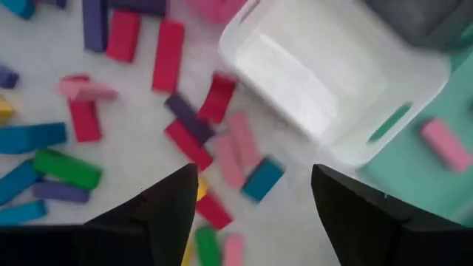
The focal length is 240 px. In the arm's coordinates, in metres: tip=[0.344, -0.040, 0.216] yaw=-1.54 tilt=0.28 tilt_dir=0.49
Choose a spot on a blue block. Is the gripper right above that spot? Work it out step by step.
Blue block: pixel (268, 172)
Spot straight below the gripper: (264, 129)
Offset right in the picture ~ 0.006 m
Offset up in the picture ~ -0.056 m
Picture right, in the arm's axes = (cos(yaw), sin(yaw)) = (cos(-1.54), sin(-1.54)) = (0.031, -1.000)
Picture up, in the arm's axes = (-sin(yaw), cos(yaw)) = (1.000, 0.031)
Move = offset right * picture right + offset up * picture up = 0.006 * (0.031, -1.000) + (-0.056) * (1.000, 0.031) = (-0.056, -0.008) m
New position = tip + move = (0.344, -0.040) + (-0.056, -0.008) = (0.288, -0.048) m
Distance to move = sqrt((-0.056)**2 + (-0.008)**2) = 0.057 m
Lined up (within 0.02 m)? 0.057 >= 0.02, so no
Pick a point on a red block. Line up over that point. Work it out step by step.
Red block: pixel (166, 63)
Spot straight below the gripper: (264, 129)
Offset right in the picture ~ -0.124 m
Offset up in the picture ~ 0.086 m
Picture right, in the arm's axes = (cos(yaw), sin(yaw)) = (cos(-1.54), sin(-1.54)) = (0.031, -1.000)
Picture up, in the arm's axes = (-sin(yaw), cos(yaw)) = (1.000, 0.031)
Move = offset right * picture right + offset up * picture up = -0.124 * (0.031, -1.000) + 0.086 * (1.000, 0.031) = (0.082, 0.127) m
New position = tip + move = (0.344, -0.040) + (0.082, 0.127) = (0.426, 0.087) m
Distance to move = sqrt(0.082**2 + 0.127**2) = 0.151 m
Lined up before moving (within 0.02 m)? 0.151 >= 0.02, so no
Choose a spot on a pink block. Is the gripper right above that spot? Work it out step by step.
Pink block: pixel (444, 142)
Spot straight below the gripper: (264, 129)
Offset right in the picture ~ 0.226 m
Offset up in the picture ~ -0.015 m
Picture right, in the arm's axes = (cos(yaw), sin(yaw)) = (cos(-1.54), sin(-1.54)) = (0.031, -1.000)
Picture up, in the arm's axes = (-sin(yaw), cos(yaw)) = (1.000, 0.031)
Move = offset right * picture right + offset up * picture up = 0.226 * (0.031, -1.000) + (-0.015) * (1.000, 0.031) = (-0.008, -0.226) m
New position = tip + move = (0.344, -0.040) + (-0.008, -0.226) = (0.336, -0.266) m
Distance to move = sqrt((-0.008)**2 + (-0.226)**2) = 0.226 m
Lined up (within 0.02 m)? 0.226 >= 0.02, so no
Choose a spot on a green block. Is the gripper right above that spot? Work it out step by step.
Green block: pixel (53, 162)
Spot straight below the gripper: (264, 129)
Offset right in the picture ~ -0.291 m
Offset up in the picture ~ -0.047 m
Picture right, in the arm's axes = (cos(yaw), sin(yaw)) = (cos(-1.54), sin(-1.54)) = (0.031, -1.000)
Picture up, in the arm's axes = (-sin(yaw), cos(yaw)) = (1.000, 0.031)
Move = offset right * picture right + offset up * picture up = -0.291 * (0.031, -1.000) + (-0.047) * (1.000, 0.031) = (-0.056, 0.290) m
New position = tip + move = (0.344, -0.040) + (-0.056, 0.290) = (0.288, 0.250) m
Distance to move = sqrt((-0.056)**2 + 0.290**2) = 0.295 m
Lined up (within 0.02 m)? 0.295 >= 0.02, so no
